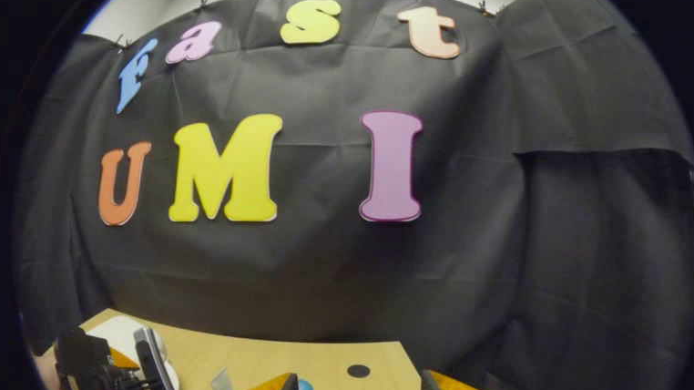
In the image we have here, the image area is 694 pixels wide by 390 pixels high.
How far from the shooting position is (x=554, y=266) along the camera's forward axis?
0.69 meters

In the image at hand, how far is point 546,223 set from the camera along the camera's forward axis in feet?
2.47

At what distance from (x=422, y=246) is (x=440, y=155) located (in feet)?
0.99

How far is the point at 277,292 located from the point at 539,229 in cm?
84.1

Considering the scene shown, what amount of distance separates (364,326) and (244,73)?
0.95m

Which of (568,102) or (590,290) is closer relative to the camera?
(590,290)

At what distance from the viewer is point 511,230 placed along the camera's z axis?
2.642ft

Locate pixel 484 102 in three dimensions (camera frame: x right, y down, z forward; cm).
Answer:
(46.0, -38.5, 86.5)

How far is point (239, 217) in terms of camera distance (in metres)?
0.74

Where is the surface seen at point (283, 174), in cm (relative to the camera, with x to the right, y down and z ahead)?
(-17.0, -6.6, 76.4)

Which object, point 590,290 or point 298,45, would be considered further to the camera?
point 298,45

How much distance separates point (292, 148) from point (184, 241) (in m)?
0.43

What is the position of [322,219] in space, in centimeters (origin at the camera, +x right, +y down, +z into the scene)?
(-6.4, 7.1, 75.1)

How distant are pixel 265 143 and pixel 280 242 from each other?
0.31m

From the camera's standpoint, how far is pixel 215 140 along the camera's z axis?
76.3 centimetres

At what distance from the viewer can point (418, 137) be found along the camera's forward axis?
79.5 centimetres

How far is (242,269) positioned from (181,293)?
0.768ft

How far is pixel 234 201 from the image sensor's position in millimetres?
741

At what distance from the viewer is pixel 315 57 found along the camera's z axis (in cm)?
81.9

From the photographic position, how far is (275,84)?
0.80 meters
